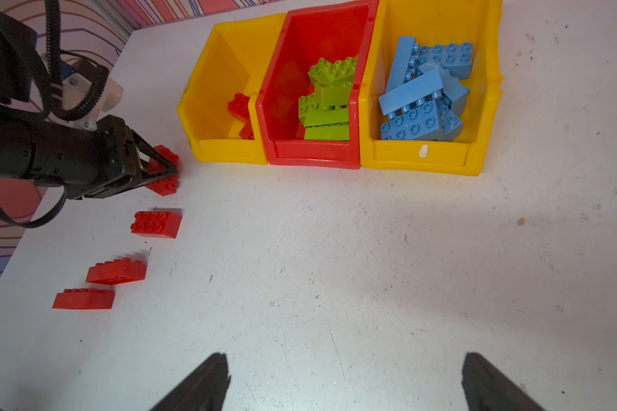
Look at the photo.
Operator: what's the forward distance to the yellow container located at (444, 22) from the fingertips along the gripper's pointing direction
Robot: About 289 millimetres along the axis.
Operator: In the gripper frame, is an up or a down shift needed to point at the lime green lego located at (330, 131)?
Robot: For pointing at the lime green lego located at (330, 131), the required vertical shift in the gripper's own frame is up.
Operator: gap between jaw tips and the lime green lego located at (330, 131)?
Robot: The fingertips are 255 millimetres from the lime green lego located at (330, 131).
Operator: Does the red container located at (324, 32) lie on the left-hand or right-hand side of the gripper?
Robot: Hmm, left.
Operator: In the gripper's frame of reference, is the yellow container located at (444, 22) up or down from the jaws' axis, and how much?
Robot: The up/down offset of the yellow container located at (444, 22) from the tool axis, in the gripper's own frame, is 149 millimetres up.
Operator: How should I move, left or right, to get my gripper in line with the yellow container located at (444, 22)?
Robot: It's right for the yellow container located at (444, 22).
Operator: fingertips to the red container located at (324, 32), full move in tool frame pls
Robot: Using the gripper's own axes, the move from the fingertips to the red container located at (324, 32) is 19 millimetres left, 147 millimetres up and 338 millimetres forward.
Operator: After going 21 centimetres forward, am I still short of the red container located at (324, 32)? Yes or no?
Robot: yes
